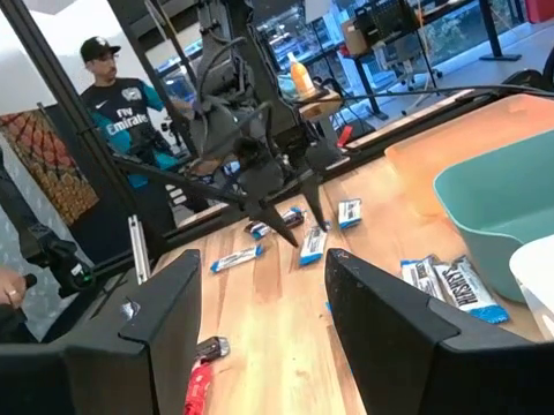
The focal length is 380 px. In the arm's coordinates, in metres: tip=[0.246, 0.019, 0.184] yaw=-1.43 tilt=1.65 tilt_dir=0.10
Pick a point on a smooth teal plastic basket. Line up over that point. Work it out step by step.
Smooth teal plastic basket: at (521, 194)
Where the gripper would land: below the image
Error right in the image ≈ 0.217 m
Error up in the image ≈ 0.249 m
Image right, in the arm's axes = (cos(yaw), sin(yaw)) = (cos(-1.43), sin(-1.43)) = (0.140, -0.990)
Image up, in the arm's axes = (-sin(yaw), cos(yaw)) = (0.990, 0.140)
Move = error right × image right + error up × image up = 0.217 × (0.140, -0.990) + 0.249 × (0.990, 0.140) = (0.277, -0.180) m
Goal = tip + move = (0.246, 0.019) + (0.277, -0.180) = (0.523, -0.161) m
Distance to move = √(0.277² + (-0.180)²) = 0.330 m
Lined up before the move (within 0.02 m)? 0.330 ≥ 0.02, so no
